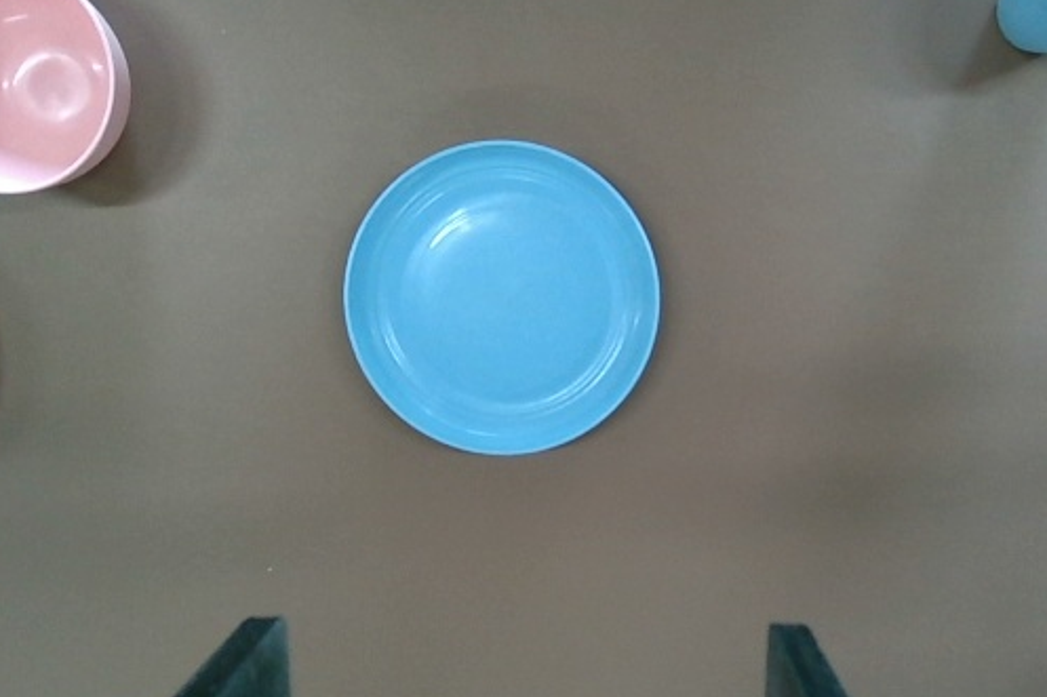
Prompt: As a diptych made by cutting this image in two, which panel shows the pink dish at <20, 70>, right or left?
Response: Left

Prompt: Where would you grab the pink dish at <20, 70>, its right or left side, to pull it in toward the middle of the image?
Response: Right

